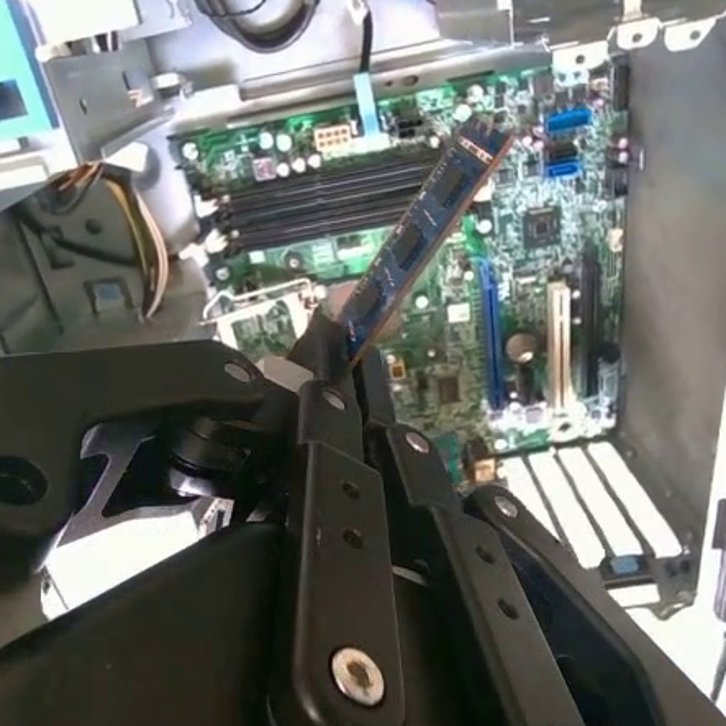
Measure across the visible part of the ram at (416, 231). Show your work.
Physical size ~ 5.3 cm
Edges: (346, 331), (489, 128)
Apparent size = sqrt((489 - 346)**2 + (331 - 128)**2) = 248 px
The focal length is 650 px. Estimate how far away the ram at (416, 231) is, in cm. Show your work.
Depth = focal length * physical size / apparent size = 650 * 5.3 / 248 = 13.9 cm
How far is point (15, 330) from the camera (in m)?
0.357
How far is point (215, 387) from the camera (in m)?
0.104
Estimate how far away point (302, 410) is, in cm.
11.1
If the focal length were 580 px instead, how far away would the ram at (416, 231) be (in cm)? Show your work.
Depth = focal length * physical size / apparent size = 580 * 5.3 / 248 = 12.4 cm
